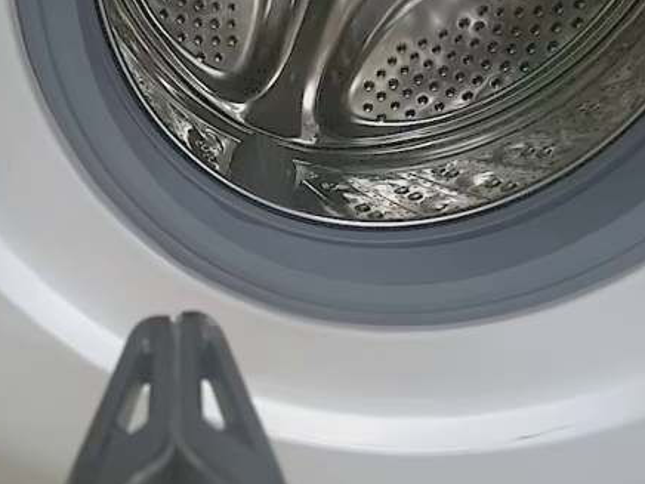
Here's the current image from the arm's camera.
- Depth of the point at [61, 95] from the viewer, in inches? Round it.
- ~13 in.
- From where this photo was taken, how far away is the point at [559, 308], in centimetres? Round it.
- ~40 cm.
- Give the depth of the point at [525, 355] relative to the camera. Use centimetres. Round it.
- ~42 cm.
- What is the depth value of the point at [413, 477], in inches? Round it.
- ~18 in.
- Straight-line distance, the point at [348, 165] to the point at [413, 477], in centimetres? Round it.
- ~39 cm.
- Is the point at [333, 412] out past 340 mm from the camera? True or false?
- True.
